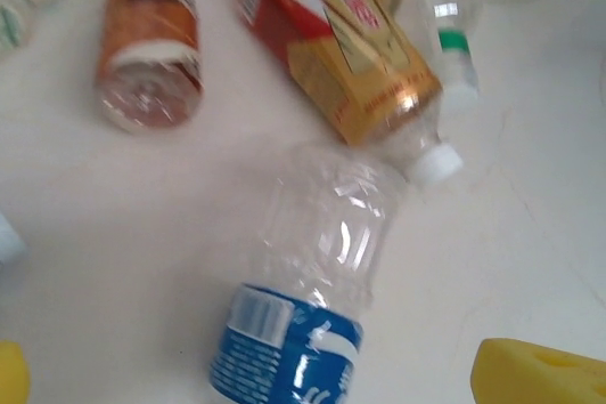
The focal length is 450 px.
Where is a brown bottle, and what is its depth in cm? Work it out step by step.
Position in the image: (148, 77)
Opposite edges: (104, 31), (196, 24)
Span in pixels = √((196 - 104)² + (31 - 24)²) = 92 px
True span ≈ 5.0 cm
Depth = focal length × true span / span in pixels = 450 × 5.0 / 92 = 24.5 cm
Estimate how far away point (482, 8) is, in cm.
39.4
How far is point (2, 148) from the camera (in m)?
0.247
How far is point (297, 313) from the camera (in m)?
0.180
